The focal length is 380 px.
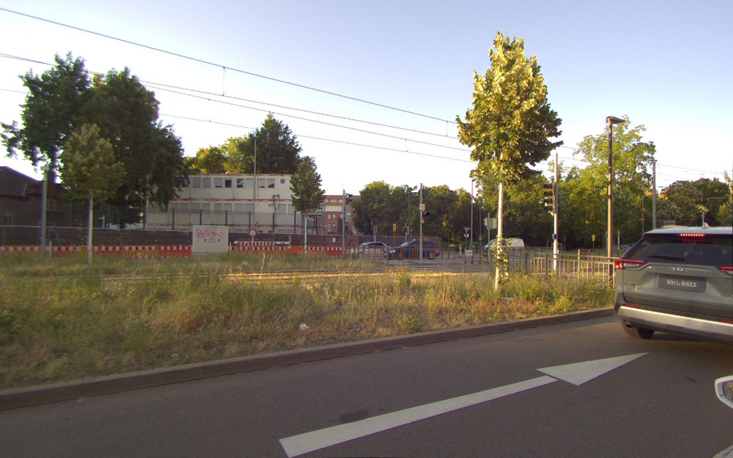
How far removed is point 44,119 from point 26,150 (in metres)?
6.24

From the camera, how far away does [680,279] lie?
4.62m

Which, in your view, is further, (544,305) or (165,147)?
(165,147)

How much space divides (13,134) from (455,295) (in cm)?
4376

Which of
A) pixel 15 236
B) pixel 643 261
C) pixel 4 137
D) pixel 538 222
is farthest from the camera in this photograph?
pixel 538 222

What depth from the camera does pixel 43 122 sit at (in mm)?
31313

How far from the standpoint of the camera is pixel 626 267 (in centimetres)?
513

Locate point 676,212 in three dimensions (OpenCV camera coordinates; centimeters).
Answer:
(5062, -304, 6196)

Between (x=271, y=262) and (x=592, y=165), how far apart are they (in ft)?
227

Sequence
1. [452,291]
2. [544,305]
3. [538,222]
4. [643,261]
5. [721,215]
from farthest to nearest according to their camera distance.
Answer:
[538,222]
[721,215]
[452,291]
[544,305]
[643,261]

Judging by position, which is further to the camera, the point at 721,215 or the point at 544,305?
the point at 721,215

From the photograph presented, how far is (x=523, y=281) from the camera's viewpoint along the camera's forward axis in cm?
868

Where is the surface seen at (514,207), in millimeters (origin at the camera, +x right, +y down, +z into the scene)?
(24139, -3854, 62477)

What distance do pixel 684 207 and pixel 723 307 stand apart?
76054 mm

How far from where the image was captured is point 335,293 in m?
7.70

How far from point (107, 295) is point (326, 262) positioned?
1165 cm

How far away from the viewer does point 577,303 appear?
7.55 m

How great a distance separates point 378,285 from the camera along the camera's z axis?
8865mm

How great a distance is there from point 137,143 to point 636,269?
1449 inches

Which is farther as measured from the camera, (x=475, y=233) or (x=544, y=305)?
(x=475, y=233)

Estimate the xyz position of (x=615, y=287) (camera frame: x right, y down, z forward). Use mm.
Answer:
(3445, 757, 5262)

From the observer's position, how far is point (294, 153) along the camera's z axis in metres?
56.9

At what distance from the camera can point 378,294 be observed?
8.08 metres
